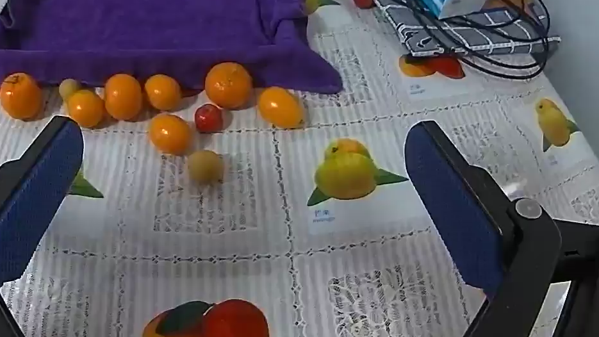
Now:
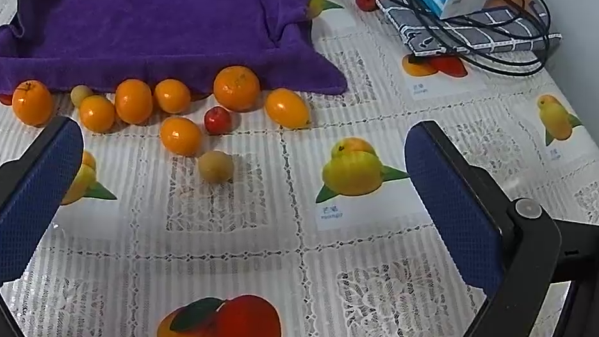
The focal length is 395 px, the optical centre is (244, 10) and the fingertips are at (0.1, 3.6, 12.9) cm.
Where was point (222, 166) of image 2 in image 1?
[212, 166]
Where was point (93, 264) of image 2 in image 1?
[78, 264]
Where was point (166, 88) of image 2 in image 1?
[156, 84]
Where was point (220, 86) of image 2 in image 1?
[212, 83]
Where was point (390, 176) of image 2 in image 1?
[384, 179]
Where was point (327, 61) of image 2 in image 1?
[322, 59]
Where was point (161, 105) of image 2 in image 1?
[151, 101]
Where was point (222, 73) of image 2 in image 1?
[214, 70]
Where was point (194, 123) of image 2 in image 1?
[184, 121]
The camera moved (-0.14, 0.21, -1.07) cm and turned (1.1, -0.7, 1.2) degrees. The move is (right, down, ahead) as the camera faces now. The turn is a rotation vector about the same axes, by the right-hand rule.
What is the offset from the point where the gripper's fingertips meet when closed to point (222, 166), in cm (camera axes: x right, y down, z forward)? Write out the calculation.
Match in image 1: (212, 166)
Lens distortion: small
With the camera's turn undone = (212, 166) rotated by (-1.1, 0.7, -1.2) degrees = (220, 175)
Shift in y = 175 - 166 = 9 px, too small to triangulate
Estimated depth ≈ 29.5 cm
Right of the camera ≈ -1.7 cm
Down from the camera ≈ 12.3 cm
From the fingertips = (right, down, depth) - fingertips = (-1.7, 12.3, 29.5) - (0.1, 3.6, 12.9) = (-1.8, 8.7, 16.6) cm
Would the fingertips close on that exact spot? no
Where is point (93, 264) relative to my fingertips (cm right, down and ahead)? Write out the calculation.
Match in image 1: (78, 264)
Lens distortion: too large to triangulate
Estimated depth ≈ 23.3 cm
Right of the camera ≈ -11.2 cm
Down from the camera ≈ 18.9 cm
From the fingertips = (right, down, depth) - fingertips = (-11.2, 18.9, 23.3) - (0.1, 3.6, 12.9) = (-11.3, 15.3, 10.4) cm
Would the fingertips close on that exact spot? no
